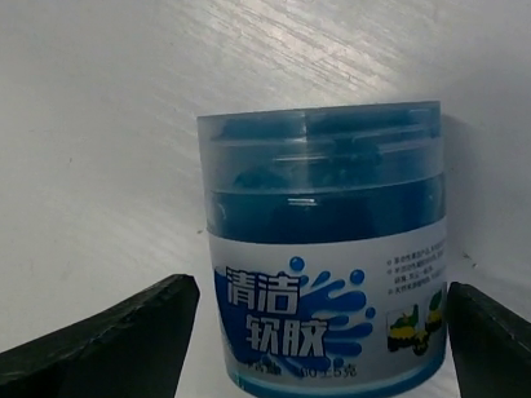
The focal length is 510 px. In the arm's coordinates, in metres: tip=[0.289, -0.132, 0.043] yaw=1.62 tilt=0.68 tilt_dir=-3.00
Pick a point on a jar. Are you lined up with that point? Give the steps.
Jar: pixel (323, 261)
Going straight down, the gripper lands at: (317, 291)
Gap right in the picture ≈ 0.006 m
Gap up in the picture ≈ 0.018 m
Picture right, in the arm's axes = (cos(yaw), sin(yaw)) = (cos(1.62), sin(1.62)) = (-0.049, 0.999)
Picture up, in the arm's axes = (-sin(yaw), cos(yaw)) = (-0.999, -0.049)
Move = gap right × picture right + gap up × picture up = 0.006 × (-0.049, 0.999) + 0.018 × (-0.999, -0.049) = (-0.018, 0.005) m
New position = tip + move = (0.289, -0.132) + (-0.018, 0.005) = (0.271, -0.127) m
Length of the move = √((-0.018)² + 0.005²) = 0.019 m
Lined up (within 0.02 m)? 0.019 < 0.02, so yes
